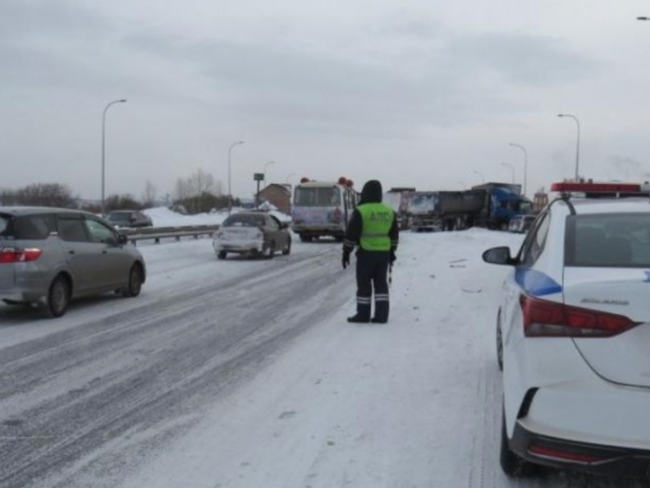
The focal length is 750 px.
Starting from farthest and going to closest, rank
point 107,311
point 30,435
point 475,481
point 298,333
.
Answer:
1. point 107,311
2. point 298,333
3. point 30,435
4. point 475,481

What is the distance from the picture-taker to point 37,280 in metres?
10.3

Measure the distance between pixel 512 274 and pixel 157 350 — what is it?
4230 millimetres

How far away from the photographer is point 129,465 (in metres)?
4.63

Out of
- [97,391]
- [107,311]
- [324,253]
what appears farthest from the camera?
[324,253]

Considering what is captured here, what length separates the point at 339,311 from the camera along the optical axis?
441 inches

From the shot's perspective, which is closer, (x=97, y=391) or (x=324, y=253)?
(x=97, y=391)

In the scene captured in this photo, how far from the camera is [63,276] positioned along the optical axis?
11080 mm

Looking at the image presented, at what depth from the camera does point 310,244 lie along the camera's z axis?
108ft

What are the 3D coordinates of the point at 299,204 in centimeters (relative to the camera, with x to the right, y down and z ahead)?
(-113, -171, 3301)

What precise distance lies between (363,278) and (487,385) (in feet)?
11.5

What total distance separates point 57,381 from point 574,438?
4868 millimetres

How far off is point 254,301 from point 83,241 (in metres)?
2.88

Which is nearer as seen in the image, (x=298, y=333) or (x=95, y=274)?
(x=298, y=333)

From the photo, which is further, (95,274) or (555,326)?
(95,274)

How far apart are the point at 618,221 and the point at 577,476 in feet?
5.01

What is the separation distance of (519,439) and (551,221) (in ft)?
5.17

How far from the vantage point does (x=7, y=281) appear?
1014 cm

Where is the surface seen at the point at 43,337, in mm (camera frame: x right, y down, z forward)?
(-3424, 1131, 9179)

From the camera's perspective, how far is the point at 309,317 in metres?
10.7

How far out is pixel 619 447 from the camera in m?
3.45

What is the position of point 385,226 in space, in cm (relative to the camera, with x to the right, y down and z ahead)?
(78, -23, 979)

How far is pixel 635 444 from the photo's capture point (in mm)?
3428
